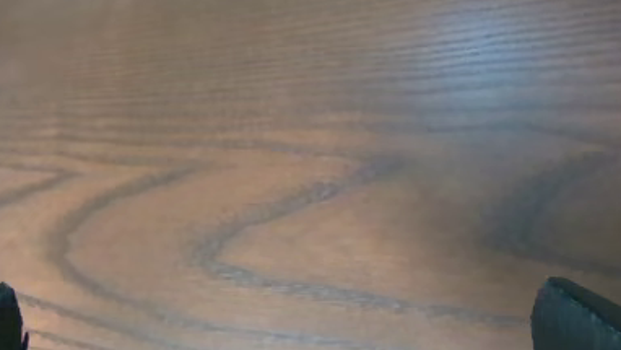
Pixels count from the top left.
Operator: Please compute the straight-line distance between the surface at (503, 152) and the surface at (433, 70). In cm, please. Just the number.
Robot: 5.1
Operator: Give me the depth of the surface at (389, 57). In cm, please. Just the number.
Robot: 26.3
Operator: What's the z-distance of the surface at (397, 41) from the camera, in cm? Just the number.
Robot: 26.4
Operator: Find the depth of the surface at (356, 326). In cm, please. Just the number.
Robot: 22.7
Operator: How far into the scene is the surface at (249, 279), counting from the camera, in cm? Just the number.
Robot: 24.8
Operator: What's the depth of the surface at (573, 7) in this frame, in cm? Just the number.
Robot: 24.2
Operator: Range to the surface at (433, 70), in cm? Just the number.
Robot: 25.3
Operator: Find the distance between the surface at (503, 152) and the camera. In cm, please. Just the number.
Robot: 23.1
